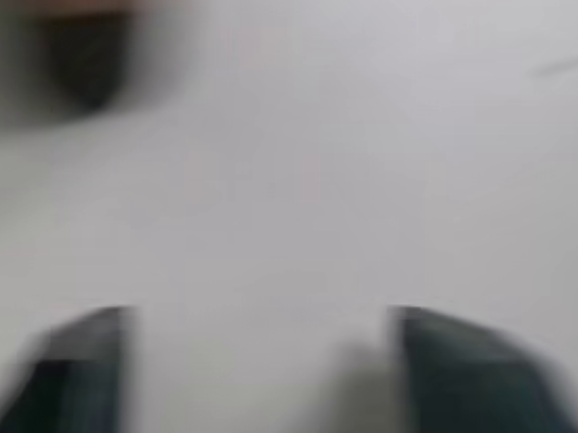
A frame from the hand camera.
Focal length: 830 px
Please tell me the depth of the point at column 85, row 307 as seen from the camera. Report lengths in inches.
3.9 in
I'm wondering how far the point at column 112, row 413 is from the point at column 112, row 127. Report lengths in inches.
1.7 in
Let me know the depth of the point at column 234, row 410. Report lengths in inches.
3.9 in
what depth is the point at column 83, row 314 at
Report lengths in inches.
3.9 in
